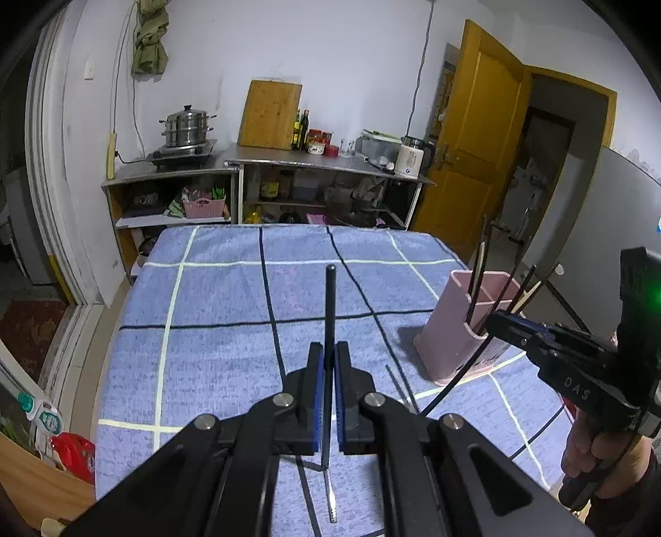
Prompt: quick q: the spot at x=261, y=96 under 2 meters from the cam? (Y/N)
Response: Y

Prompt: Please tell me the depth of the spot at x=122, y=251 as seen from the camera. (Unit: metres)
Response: about 1.079 meters

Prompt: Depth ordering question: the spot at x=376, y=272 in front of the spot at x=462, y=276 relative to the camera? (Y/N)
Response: N

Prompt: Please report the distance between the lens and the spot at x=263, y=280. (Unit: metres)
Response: about 0.440 meters

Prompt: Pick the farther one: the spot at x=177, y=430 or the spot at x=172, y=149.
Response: the spot at x=172, y=149

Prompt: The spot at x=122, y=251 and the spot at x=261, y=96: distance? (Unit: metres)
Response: about 1.200 meters

